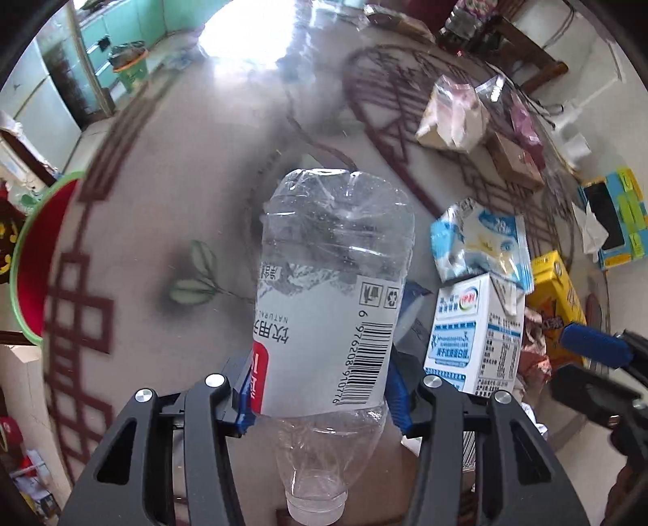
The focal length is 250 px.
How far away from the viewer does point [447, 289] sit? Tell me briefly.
Approximately 14.8 centimetres.
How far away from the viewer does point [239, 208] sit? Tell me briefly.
Approximately 14.8 centimetres.
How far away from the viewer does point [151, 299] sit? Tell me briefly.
Approximately 12.3 centimetres.
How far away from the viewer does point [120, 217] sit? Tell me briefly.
Approximately 12.9 centimetres.
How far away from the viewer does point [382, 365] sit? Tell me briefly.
Approximately 7.8 centimetres.
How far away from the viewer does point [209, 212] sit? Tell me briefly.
Approximately 14.3 centimetres.
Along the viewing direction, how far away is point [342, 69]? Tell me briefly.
Roughly 21.0 centimetres from the viewpoint.
